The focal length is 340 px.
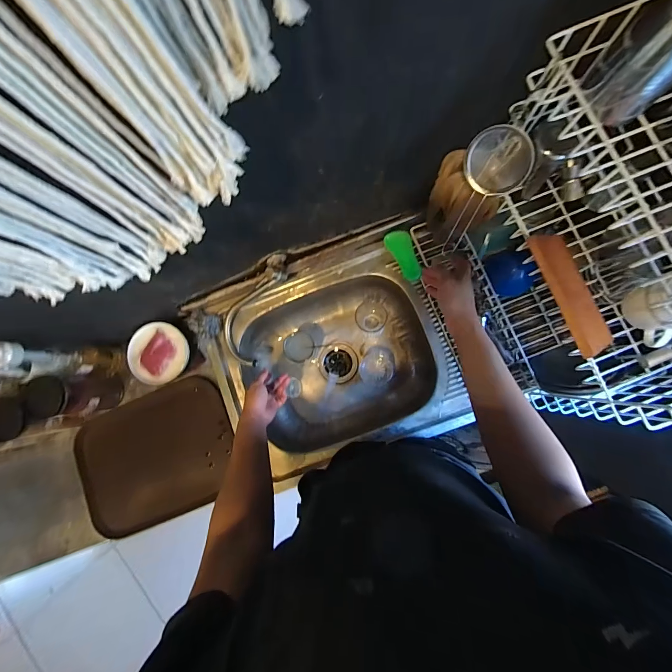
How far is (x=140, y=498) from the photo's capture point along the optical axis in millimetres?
914

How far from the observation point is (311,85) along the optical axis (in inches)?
14.66

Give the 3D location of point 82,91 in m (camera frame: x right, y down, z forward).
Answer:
(-0.184, -0.178, 0.244)

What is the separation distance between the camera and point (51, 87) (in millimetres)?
231

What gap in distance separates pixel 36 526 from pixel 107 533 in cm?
19.4

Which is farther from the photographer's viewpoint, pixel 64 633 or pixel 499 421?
pixel 64 633

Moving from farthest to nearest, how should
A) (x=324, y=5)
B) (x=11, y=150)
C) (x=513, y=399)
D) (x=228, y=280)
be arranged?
(x=228, y=280) → (x=513, y=399) → (x=324, y=5) → (x=11, y=150)

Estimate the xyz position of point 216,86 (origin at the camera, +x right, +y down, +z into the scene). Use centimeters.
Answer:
(-9.4, -19.5, 26.3)

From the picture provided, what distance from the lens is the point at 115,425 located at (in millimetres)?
847

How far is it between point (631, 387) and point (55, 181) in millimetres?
899

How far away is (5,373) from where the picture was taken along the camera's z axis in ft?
2.171

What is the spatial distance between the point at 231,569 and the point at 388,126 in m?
0.613

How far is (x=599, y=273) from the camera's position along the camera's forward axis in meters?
0.557

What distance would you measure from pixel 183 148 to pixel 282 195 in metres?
0.273

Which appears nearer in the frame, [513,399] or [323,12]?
[323,12]

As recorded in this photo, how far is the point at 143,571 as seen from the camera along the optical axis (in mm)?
1572

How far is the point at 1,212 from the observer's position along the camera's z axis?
0.311 metres

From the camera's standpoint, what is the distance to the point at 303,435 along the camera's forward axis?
3.005 feet

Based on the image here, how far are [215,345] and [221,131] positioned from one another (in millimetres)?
626

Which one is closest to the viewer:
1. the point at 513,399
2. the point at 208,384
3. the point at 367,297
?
the point at 513,399

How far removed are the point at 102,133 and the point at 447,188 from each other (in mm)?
529

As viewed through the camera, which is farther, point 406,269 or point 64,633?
point 64,633

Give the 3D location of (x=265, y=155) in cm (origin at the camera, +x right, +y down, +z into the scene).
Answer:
(-9.8, -25.1, 46.6)
